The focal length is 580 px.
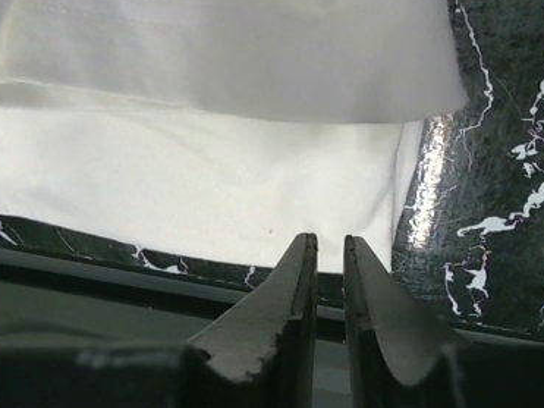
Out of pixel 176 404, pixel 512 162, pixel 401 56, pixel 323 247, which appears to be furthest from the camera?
pixel 323 247

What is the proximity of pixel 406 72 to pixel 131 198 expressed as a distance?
5.58 inches

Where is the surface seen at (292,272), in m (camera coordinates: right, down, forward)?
(0.004, 0.014, 0.117)

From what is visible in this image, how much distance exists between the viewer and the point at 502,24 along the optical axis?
149 millimetres

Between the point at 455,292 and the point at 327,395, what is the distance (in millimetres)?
152

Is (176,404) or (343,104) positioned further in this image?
(343,104)

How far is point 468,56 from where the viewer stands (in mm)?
160

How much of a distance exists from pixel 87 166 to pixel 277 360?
6.26 inches

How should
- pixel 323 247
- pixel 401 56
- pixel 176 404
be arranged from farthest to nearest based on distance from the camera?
pixel 323 247
pixel 401 56
pixel 176 404

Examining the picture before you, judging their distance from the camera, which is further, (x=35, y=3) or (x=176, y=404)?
(x=35, y=3)

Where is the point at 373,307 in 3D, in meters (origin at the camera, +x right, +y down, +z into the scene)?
(0.017, 0.017, 0.097)

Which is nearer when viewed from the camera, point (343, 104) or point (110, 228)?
point (343, 104)

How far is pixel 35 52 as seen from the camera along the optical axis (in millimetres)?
117

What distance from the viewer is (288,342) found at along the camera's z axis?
85mm

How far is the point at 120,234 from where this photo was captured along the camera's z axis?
0.242m

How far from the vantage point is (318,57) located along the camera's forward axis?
10.9 cm

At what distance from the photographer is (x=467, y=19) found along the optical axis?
0.151 meters

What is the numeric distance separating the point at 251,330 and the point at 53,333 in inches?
13.95

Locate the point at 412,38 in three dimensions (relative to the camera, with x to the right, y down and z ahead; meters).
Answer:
(0.026, -0.030, 0.101)

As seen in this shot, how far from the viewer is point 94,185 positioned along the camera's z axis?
22.3 centimetres

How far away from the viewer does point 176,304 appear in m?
0.336

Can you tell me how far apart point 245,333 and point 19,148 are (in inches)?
6.70

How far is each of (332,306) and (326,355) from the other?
54mm
